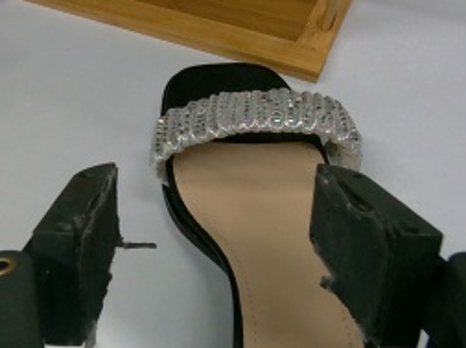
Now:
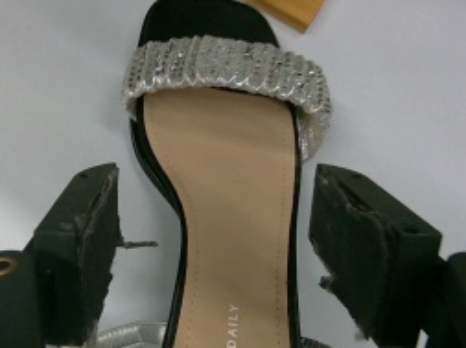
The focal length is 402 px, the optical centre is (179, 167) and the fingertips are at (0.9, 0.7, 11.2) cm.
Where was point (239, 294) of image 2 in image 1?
[306, 341]
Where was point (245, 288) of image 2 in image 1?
[311, 333]
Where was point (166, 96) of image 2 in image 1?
[194, 157]
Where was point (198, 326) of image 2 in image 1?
out of view
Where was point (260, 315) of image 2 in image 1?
out of view
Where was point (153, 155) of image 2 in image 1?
[190, 214]
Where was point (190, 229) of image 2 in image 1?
[239, 280]
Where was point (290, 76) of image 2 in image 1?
[310, 111]
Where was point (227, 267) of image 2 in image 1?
[287, 314]
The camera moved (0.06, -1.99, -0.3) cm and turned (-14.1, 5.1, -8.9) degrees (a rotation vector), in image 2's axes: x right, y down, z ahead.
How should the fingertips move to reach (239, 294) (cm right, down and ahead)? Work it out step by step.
In image 1: (306, 341)
Lens distortion: small
Without the rotation = (306, 341) rotated by (14.1, -5.1, 8.9) degrees = (242, 244)
Disparity in y = 244 - 294 = -50 px
Pixels from centre = 244 - 167 = 77 px
Depth = (focal length × move down - pixels from centre × move ahead) / disparity = (402 × (-1.99) - 77 × (-0.3)) / (-50) = (-799.98 - (-23.1)) / (-50) = -776.88 / (-50) = 15.5 cm
Right of the camera = (x - centre x) × depth / focal length = (239 - 179) × 15.5 / 402 = 2.3 cm
Down from the camera = (y - centre y) × depth / focal length = (294 - 167) × 15.5 / 402 = 4.9 cm
Offset = (right, down, depth) - fingertips = (2.3, 4.9, 15.5) - (0.9, 0.7, 11.2) = (1.4, 4.2, 4.3) cm
Between the fingers? no
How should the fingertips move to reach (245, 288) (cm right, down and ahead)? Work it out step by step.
In image 1: (311, 333)
Lens distortion: small
Without the rotation = (311, 333) rotated by (14.1, -5.1, 8.9) degrees = (247, 238)
Disparity in y = 238 - 288 = -50 px
Pixels from centre = 238 - 167 = 71 px
Depth = (focal length × move down - pixels from centre × move ahead) / disparity = (402 × (-1.99) - 71 × (-0.3)) / (-50) = (-799.98 - (-21.3)) / (-50) = -778.68 / (-50) = 15.6 cm
Right of the camera = (x - centre x) × depth / focal length = (245 - 179) × 15.6 / 402 = 2.6 cm
Down from the camera = (y - centre y) × depth / focal length = (288 - 167) × 15.6 / 402 = 4.7 cm
Offset = (right, down, depth) - fingertips = (2.6, 4.7, 15.6) - (0.9, 0.7, 11.2) = (1.7, 4.0, 4.4) cm
Between the fingers? no
